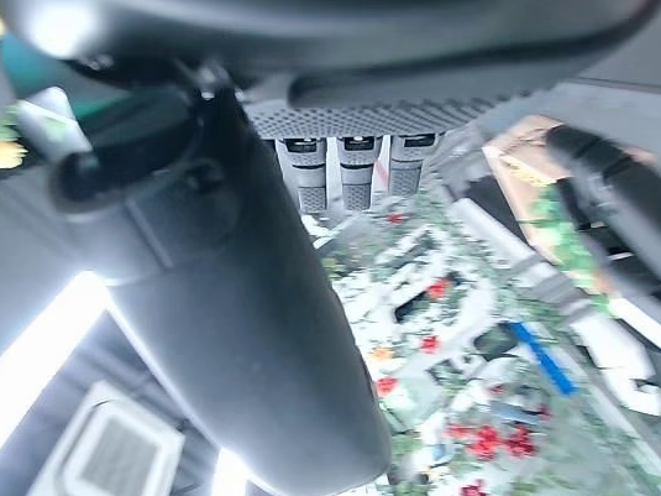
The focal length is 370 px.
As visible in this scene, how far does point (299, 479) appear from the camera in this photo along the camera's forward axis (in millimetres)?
75

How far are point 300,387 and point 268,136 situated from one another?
0.06m

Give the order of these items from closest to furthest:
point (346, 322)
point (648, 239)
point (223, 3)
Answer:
point (223, 3)
point (346, 322)
point (648, 239)

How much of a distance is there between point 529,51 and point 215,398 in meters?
0.07

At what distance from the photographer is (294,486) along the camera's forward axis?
3.03 inches

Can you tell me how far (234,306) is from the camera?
0.06 meters

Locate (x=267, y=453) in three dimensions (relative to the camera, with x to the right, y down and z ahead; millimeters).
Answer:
(-12, 39, 71)

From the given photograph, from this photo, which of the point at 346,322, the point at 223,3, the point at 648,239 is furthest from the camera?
the point at 648,239

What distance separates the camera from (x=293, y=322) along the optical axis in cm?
6.3

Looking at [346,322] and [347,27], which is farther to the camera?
[346,322]

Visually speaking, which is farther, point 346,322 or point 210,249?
point 346,322

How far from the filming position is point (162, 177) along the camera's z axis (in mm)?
48

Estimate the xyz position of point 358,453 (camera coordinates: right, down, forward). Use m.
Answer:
(0.006, 0.043, 0.079)

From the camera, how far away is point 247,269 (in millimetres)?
57

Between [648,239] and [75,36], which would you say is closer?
[75,36]

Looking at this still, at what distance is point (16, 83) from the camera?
0.158ft

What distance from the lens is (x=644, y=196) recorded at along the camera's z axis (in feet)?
0.64

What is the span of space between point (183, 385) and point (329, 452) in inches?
1.28

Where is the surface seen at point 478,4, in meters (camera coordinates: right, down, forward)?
(0.017, -0.028, 0.044)

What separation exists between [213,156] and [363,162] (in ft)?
0.34

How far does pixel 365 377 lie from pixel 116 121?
0.217ft

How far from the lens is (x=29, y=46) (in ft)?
0.15
